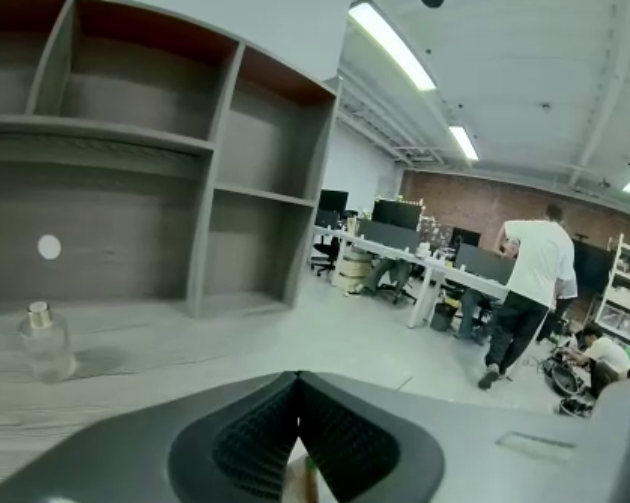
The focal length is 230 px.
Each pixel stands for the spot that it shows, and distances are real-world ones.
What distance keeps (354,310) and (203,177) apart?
2446mm

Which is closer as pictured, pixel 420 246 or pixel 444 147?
pixel 420 246

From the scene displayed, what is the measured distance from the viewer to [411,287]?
379.5 centimetres

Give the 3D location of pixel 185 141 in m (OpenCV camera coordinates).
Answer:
(-0.205, -0.180, 0.314)

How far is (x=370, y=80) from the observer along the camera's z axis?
2643mm

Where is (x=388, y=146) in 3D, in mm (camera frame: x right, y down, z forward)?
(1569, -2220, 4495)

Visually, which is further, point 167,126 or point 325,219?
point 325,219

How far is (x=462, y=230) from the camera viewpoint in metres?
4.16

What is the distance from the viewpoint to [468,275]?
188.0cm

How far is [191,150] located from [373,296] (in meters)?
3.14

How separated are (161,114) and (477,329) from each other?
323.5 cm

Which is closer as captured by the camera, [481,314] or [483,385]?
[483,385]

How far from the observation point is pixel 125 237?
37.9 centimetres

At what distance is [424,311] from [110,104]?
130.20 inches

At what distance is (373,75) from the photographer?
8.306ft

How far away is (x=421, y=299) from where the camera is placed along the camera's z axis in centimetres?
235.8

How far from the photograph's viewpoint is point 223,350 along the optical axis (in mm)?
350

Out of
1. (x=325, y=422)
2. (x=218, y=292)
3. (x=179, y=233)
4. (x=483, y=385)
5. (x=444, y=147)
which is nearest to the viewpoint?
(x=325, y=422)

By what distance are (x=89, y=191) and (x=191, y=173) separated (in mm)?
212

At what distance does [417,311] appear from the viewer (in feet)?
7.87

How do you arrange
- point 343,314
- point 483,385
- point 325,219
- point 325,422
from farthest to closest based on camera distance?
point 325,219
point 343,314
point 483,385
point 325,422

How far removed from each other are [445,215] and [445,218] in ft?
0.22

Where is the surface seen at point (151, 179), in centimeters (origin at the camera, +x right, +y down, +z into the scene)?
(-33.1, -15.2, 38.7)
